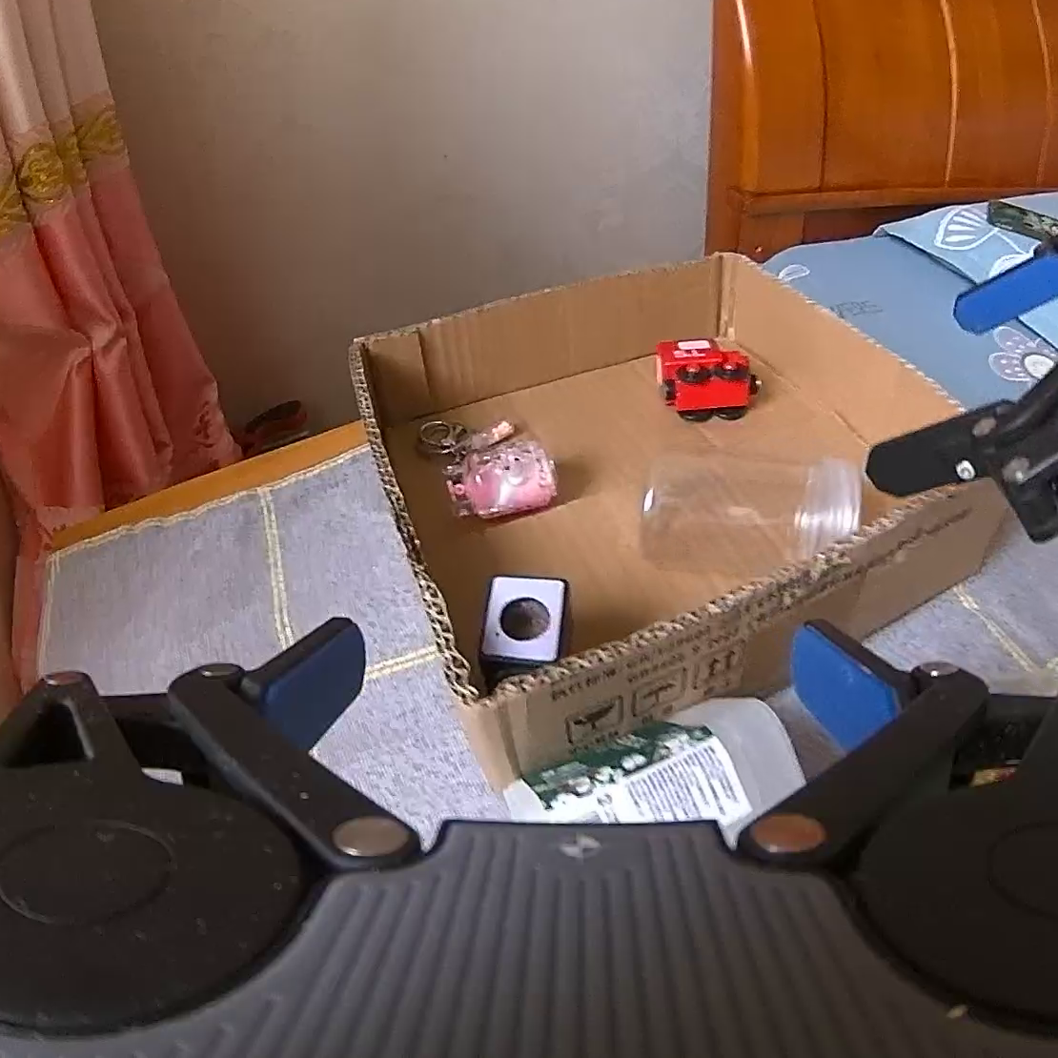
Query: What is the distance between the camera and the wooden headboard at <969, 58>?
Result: about 81.0 cm
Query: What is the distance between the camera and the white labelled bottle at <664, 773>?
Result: about 18.9 cm
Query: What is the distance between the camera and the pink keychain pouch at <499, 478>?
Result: about 33.3 cm
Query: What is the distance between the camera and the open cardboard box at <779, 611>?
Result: about 23.6 cm
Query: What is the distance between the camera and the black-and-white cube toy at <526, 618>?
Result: about 24.6 cm
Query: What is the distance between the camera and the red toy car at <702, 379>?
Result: about 38.8 cm
